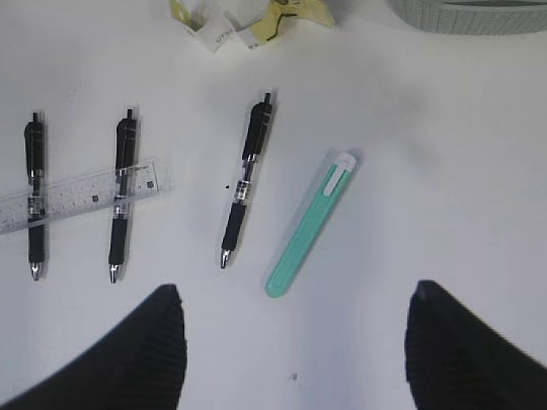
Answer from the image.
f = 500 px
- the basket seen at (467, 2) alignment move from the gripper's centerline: Right 108 mm, then up 54 mm
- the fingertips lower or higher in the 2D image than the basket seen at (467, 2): Lower
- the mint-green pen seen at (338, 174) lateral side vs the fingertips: Right
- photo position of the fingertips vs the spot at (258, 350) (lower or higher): Higher
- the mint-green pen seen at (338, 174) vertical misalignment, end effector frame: Down 71 mm
